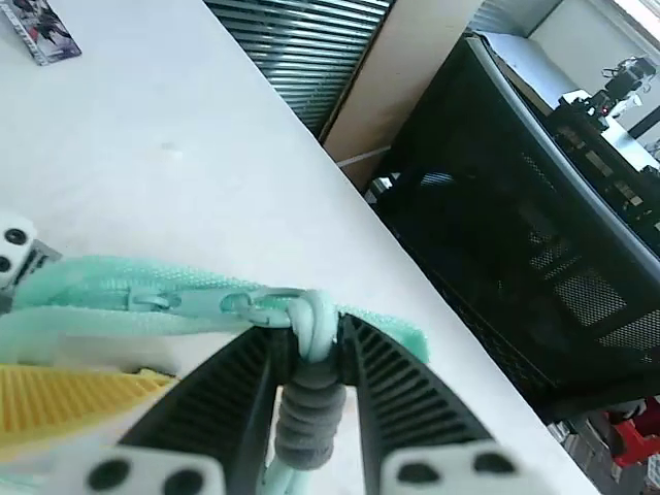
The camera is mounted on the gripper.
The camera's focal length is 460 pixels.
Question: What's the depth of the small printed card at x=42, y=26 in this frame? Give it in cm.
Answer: 43.6 centimetres

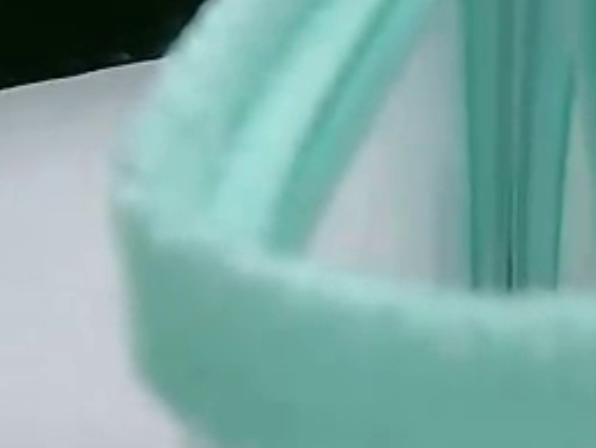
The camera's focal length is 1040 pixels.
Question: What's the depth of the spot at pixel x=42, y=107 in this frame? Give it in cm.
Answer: 45.9 centimetres

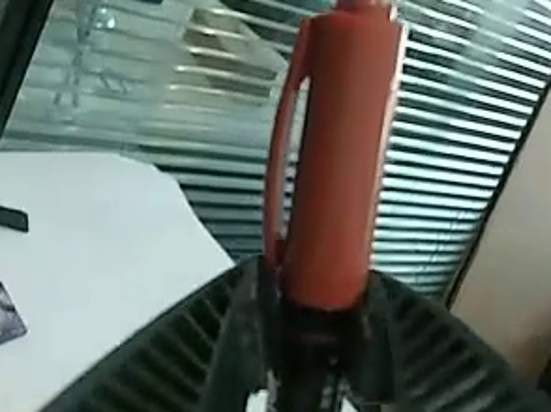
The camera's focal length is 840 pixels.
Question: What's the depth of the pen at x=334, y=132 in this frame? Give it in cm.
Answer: 11.7 centimetres

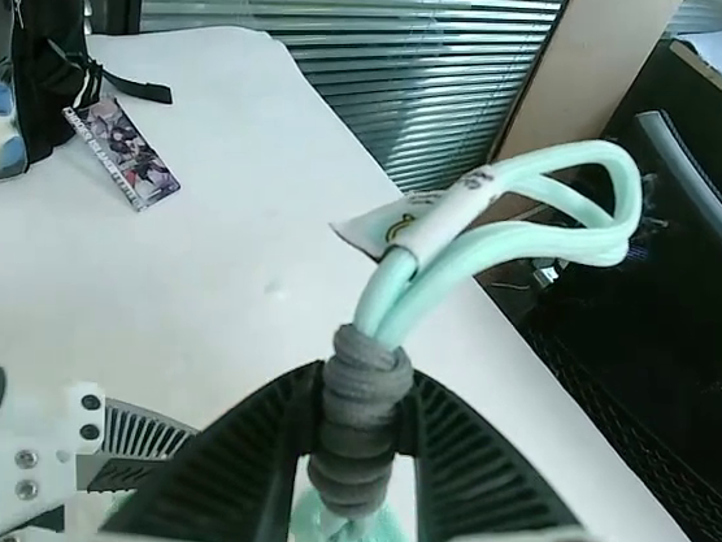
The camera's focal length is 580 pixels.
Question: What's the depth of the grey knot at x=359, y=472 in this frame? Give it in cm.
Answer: 12.9 centimetres

